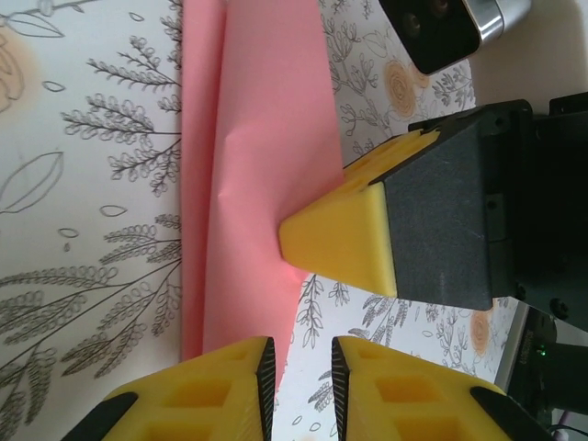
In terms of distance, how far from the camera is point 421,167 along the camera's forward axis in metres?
0.102

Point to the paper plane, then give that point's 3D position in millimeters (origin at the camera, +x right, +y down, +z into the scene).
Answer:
[257,138], at (-13, -27, 118)

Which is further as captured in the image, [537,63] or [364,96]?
[364,96]

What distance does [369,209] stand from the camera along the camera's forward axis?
101mm

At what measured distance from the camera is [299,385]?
5.86 inches

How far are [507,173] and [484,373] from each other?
0.781ft

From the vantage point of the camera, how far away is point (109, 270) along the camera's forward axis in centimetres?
10.3

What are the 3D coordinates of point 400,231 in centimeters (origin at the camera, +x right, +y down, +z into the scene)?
(3.0, 0.3, 10.3)

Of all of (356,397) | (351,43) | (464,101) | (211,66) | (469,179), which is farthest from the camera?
(464,101)

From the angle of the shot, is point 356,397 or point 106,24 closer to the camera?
point 356,397

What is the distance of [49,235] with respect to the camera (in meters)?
0.093

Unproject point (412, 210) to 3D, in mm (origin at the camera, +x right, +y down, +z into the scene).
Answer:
(33, -3, 103)

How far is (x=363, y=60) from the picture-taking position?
21.0 centimetres

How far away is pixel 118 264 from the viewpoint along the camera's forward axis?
0.342 ft

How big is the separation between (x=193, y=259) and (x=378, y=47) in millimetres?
181

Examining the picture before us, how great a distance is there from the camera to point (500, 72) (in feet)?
0.428

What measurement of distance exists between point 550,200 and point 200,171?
0.113 m

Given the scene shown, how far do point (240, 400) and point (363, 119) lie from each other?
17.3 centimetres
